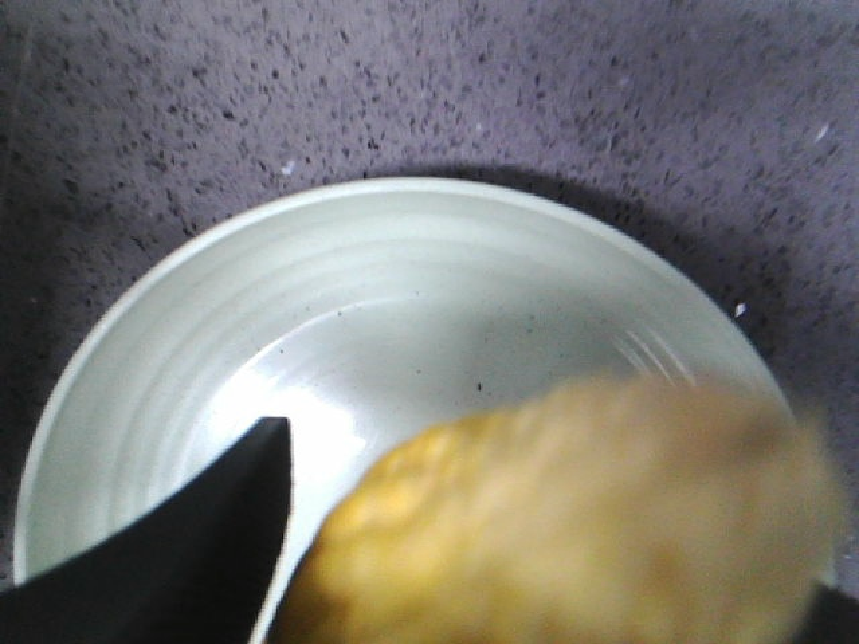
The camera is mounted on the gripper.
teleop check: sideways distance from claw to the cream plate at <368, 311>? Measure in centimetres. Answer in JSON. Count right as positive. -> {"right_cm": -1.6}
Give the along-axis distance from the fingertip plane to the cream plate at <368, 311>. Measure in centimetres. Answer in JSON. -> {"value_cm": 6.4}
